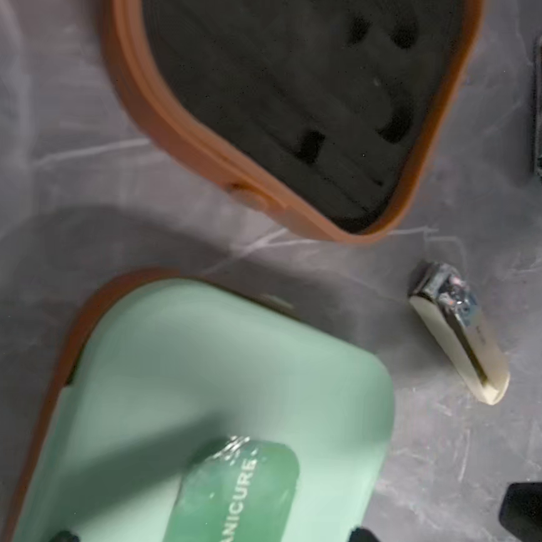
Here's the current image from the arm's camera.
> If the wrist turned the camera away from the cream-handled clipper, would it be turning right or left?
[1] left [2] right
1
> Between the cream-handled clipper and the image centre, which has the smaller pixel x-coordinate, the object or the centre?
[1] the object [2] the centre
2
